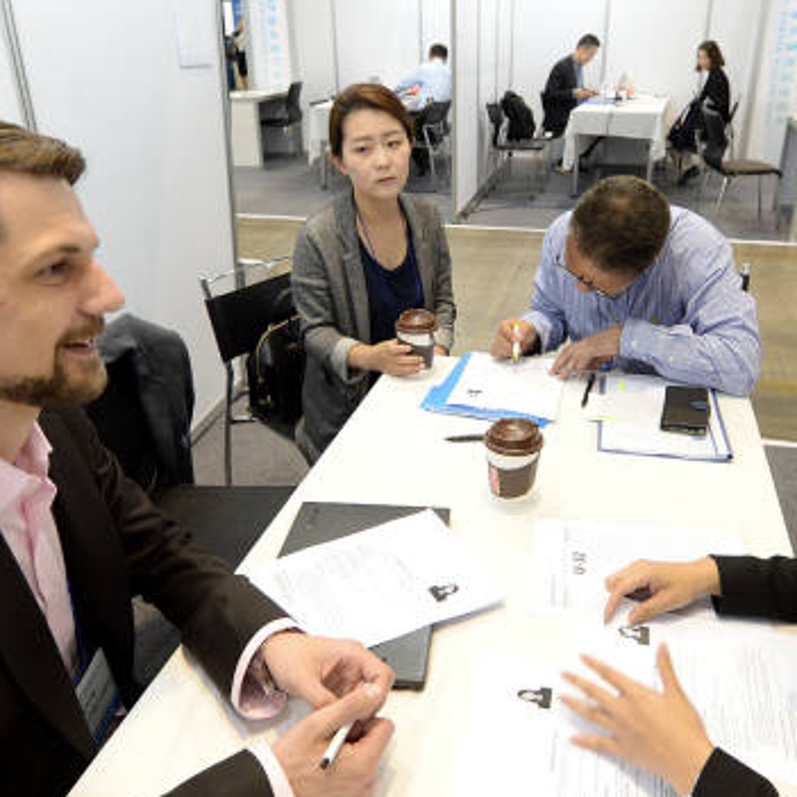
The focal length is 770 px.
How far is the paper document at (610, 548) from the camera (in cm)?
127.4
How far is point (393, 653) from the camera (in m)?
1.351
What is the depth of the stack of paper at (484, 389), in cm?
187.4
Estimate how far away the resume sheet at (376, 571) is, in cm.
119.4
